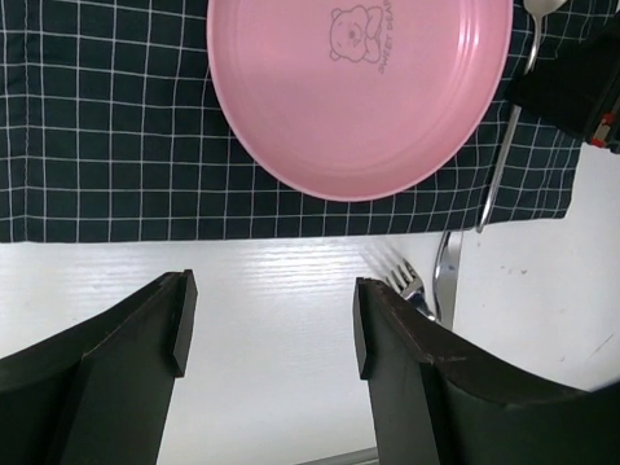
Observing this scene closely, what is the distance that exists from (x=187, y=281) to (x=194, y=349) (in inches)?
8.65

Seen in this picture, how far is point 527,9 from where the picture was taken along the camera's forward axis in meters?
0.34

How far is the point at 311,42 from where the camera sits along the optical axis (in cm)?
29.9

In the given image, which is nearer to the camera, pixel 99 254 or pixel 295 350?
pixel 99 254

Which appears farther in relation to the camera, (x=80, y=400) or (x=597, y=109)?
(x=597, y=109)

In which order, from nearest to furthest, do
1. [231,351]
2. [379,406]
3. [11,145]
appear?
1. [379,406]
2. [11,145]
3. [231,351]

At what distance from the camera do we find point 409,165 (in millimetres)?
340

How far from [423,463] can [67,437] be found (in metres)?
0.05

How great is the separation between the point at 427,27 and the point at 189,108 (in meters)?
0.16

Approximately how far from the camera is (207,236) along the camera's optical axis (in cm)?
31.5

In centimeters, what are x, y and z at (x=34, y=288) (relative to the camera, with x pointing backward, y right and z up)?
(-29.9, -16.6, -3.4)

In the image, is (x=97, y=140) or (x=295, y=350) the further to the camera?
(x=295, y=350)

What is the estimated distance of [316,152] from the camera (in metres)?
0.32

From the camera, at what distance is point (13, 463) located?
0.06 m

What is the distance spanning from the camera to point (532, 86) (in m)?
0.35

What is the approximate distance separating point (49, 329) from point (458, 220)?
293mm

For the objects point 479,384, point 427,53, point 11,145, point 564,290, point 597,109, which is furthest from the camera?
point 564,290

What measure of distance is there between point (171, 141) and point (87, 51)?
0.06 metres

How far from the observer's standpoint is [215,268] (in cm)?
33.9

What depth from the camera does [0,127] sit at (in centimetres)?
25.5

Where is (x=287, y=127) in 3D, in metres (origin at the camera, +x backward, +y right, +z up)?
(-0.308, -0.014, 0.064)

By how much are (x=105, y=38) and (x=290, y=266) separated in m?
0.19

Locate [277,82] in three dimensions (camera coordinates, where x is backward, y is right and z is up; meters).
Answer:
(-0.298, -0.019, 0.088)
